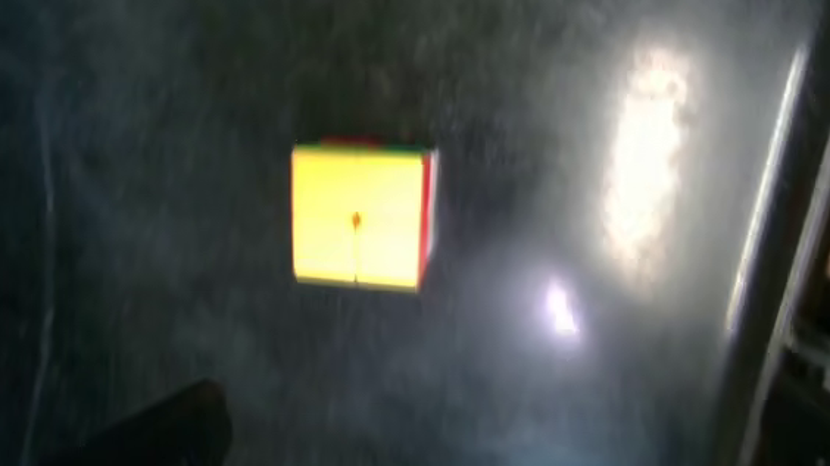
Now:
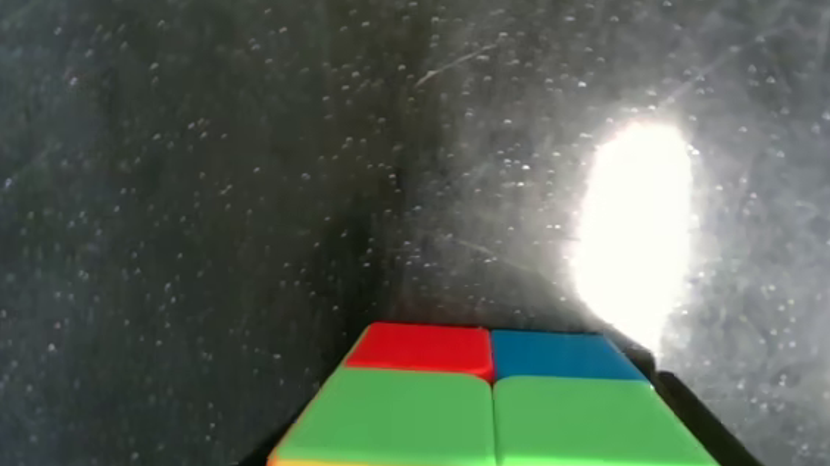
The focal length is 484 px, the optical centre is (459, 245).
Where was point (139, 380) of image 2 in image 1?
[224, 175]
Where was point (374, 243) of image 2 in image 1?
[319, 108]
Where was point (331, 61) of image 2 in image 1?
[292, 25]
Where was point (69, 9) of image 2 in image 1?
[179, 8]
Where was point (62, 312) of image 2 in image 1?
[189, 146]
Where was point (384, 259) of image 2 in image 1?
[324, 115]
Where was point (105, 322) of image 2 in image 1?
[207, 150]
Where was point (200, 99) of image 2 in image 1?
[238, 45]
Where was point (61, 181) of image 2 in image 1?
[182, 86]
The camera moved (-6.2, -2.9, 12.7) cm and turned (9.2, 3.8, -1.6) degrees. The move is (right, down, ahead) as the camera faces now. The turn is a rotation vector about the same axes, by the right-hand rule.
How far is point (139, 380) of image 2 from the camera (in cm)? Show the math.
Same point in image 1: (224, 175)
Lens distortion: small
With the camera's turn undone = (224, 175) rotated by (-9.2, -3.8, 1.6) degrees = (187, 245)
Parallax in y = 245 - 380 = -135 px
Pixels from centre = 245 - 245 = 0 px
Depth = (focal length · move down - pixels from centre · move ahead) / parallax = (484 · (-2.9) - 0 · 12.7) / (-135) = (-1403.6 - 0) / (-135) = -1403.6 / (-135) = 10.4 cm
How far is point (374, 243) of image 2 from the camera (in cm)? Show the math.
Same point in image 1: (319, 108)
Lens distortion: small
With the camera's turn undone = (319, 108) rotated by (-9.2, -3.8, 1.6) degrees = (291, 183)
Parallax in x = 291 - 374 = -83 px
Pixels from centre = 291 - 459 = -168 px
Depth = (focal length · move right - pixels from centre · move ahead) / parallax = (484 · (-6.2) - (-168) · 12.7) / (-83) = (-3000.8 - (-2133.6)) / (-83) = -867.2 / (-83) = 10.4 cm
